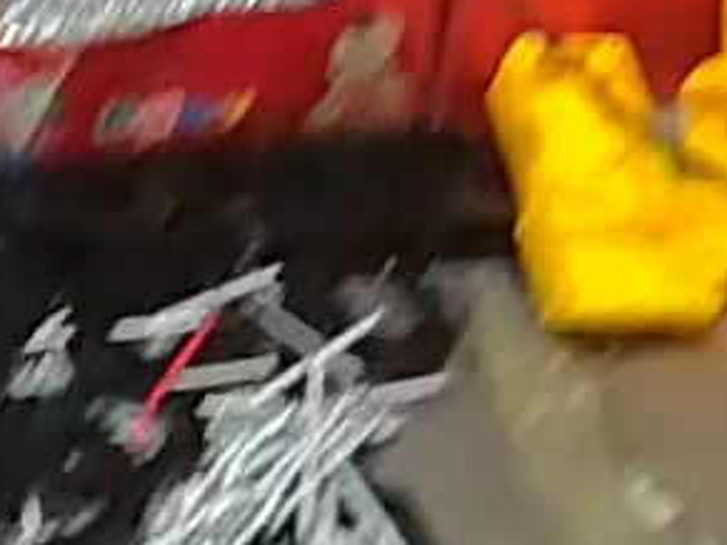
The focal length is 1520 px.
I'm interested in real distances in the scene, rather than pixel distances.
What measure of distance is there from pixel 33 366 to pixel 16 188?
0.081 meters

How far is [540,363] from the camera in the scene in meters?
0.516

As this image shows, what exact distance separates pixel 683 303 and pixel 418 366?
8.7 centimetres

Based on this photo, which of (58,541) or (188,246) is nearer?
(58,541)

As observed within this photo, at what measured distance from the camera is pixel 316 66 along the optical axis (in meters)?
0.532

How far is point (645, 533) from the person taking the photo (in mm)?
475

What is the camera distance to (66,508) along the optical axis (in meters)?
0.425

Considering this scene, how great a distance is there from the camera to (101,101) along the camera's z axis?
1.687 feet

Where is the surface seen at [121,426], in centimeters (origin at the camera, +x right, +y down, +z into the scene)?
(-7.0, 4.5, 44.4)

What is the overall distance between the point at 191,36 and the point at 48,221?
0.263ft

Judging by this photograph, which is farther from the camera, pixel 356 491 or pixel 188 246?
pixel 188 246

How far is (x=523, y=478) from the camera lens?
481 mm

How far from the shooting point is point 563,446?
0.492m

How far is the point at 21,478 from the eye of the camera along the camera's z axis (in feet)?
1.408

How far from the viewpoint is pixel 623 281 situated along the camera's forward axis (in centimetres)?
51.8

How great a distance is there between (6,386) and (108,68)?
121 mm

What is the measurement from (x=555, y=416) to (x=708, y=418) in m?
0.050

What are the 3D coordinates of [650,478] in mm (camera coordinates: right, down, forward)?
(84, 61, 490)

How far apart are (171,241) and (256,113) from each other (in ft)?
0.197

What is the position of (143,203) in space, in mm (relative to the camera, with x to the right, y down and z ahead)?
(-75, -23, 521)
